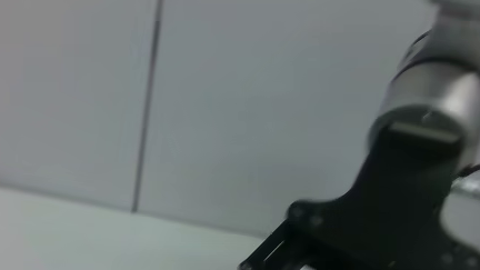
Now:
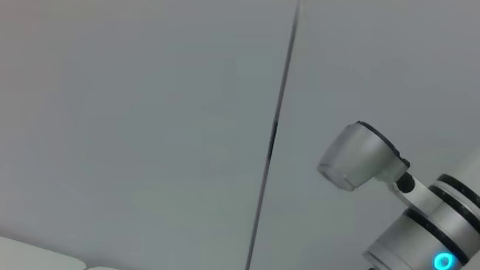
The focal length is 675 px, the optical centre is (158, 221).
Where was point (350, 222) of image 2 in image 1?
[235, 125]
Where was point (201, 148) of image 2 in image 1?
[81, 56]
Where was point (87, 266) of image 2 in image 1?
out of view
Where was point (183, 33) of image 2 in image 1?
out of view
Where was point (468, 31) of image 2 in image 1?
out of view
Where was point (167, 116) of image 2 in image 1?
[41, 22]
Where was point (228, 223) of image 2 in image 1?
[115, 134]
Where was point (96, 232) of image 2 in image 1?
out of view
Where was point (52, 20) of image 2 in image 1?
out of view
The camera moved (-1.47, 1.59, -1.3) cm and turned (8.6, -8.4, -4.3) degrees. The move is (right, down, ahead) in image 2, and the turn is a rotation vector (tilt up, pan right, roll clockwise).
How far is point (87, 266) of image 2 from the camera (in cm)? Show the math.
In image 1: out of view, so can't triangulate
Depth: about 88.8 cm
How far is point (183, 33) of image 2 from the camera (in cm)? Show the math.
In image 1: out of view, so can't triangulate
Depth: about 78.7 cm
